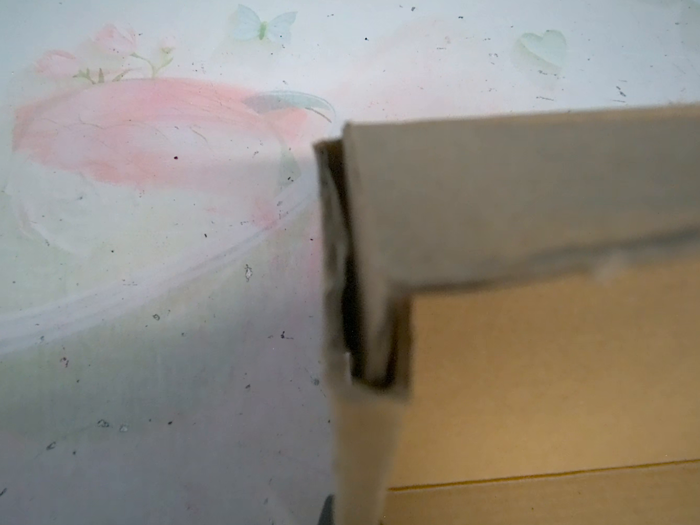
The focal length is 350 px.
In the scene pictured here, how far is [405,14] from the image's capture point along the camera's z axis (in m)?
0.273

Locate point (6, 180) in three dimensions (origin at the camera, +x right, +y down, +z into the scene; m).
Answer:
(-0.187, -0.041, 0.197)

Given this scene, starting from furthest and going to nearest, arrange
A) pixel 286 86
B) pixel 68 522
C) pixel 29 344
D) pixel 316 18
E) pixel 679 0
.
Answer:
pixel 679 0, pixel 316 18, pixel 286 86, pixel 29 344, pixel 68 522

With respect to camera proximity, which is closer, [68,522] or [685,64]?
[68,522]

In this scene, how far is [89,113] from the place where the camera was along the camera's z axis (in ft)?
0.718

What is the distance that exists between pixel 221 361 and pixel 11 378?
9.3cm

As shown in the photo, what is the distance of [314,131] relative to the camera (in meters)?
0.224

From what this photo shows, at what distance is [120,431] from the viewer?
14.8 centimetres

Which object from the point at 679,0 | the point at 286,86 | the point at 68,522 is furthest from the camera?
the point at 679,0

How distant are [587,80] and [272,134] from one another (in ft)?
0.708

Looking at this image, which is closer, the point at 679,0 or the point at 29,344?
the point at 29,344

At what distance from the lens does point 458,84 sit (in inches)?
9.78

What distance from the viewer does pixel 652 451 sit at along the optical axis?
139 millimetres

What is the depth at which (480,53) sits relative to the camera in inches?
10.30

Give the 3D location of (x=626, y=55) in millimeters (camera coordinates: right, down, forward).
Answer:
(196, -135, 271)

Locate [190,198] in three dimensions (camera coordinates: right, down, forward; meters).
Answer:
(-0.088, -0.032, 0.199)

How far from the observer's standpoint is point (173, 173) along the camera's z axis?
0.673 feet

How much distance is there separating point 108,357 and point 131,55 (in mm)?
183

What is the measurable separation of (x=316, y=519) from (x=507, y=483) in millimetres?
81

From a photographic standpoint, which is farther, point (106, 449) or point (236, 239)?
point (236, 239)

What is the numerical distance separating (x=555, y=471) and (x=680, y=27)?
32.6 centimetres

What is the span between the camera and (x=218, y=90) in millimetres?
232

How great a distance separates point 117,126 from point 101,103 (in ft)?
0.066
